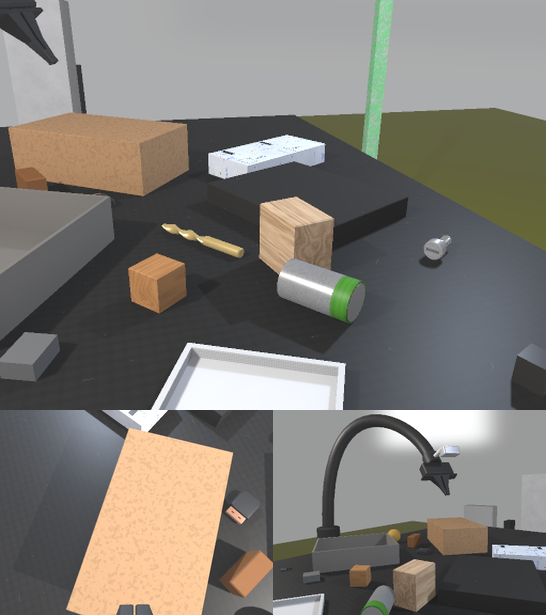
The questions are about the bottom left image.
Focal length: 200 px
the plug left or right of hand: right
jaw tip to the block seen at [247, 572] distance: 7 inches
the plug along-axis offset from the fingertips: 6 inches
